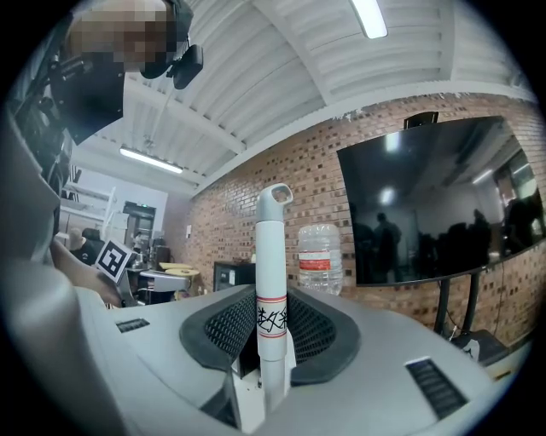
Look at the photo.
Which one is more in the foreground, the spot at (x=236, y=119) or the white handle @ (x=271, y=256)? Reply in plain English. The nearer one is the white handle @ (x=271, y=256).
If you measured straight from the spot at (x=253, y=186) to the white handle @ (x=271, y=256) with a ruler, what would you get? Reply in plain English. Just about 1.67 meters.
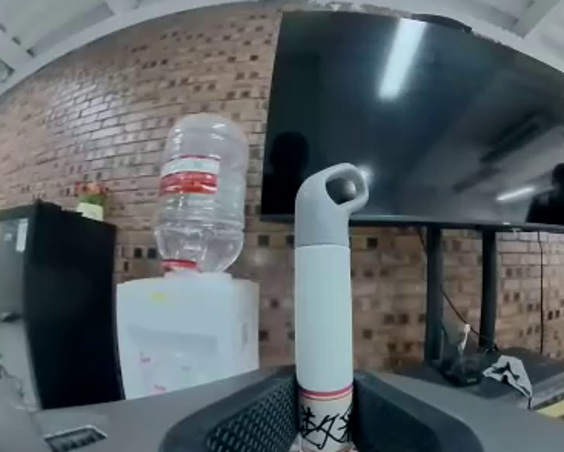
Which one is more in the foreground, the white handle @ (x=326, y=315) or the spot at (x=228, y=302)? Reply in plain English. The nearer one is the white handle @ (x=326, y=315).
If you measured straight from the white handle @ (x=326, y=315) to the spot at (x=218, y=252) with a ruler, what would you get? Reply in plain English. Just about 0.56 meters.
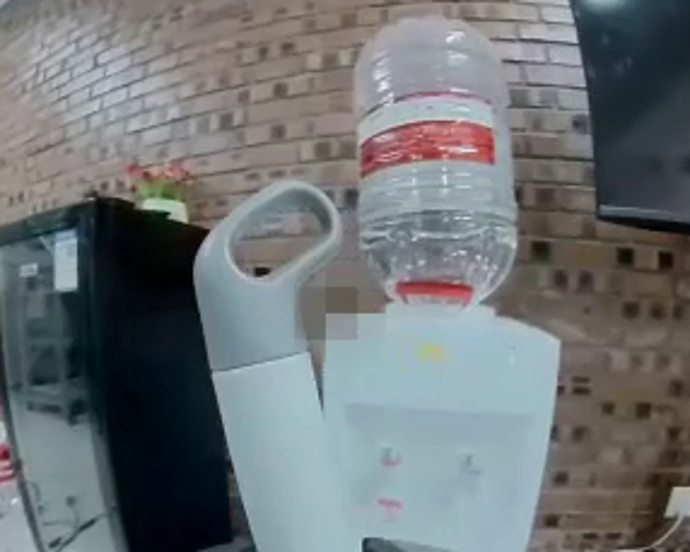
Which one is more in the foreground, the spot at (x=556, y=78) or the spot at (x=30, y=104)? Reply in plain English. The nearer one is the spot at (x=556, y=78).
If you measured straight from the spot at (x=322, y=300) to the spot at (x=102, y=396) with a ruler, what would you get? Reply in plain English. Just about 0.55 meters.
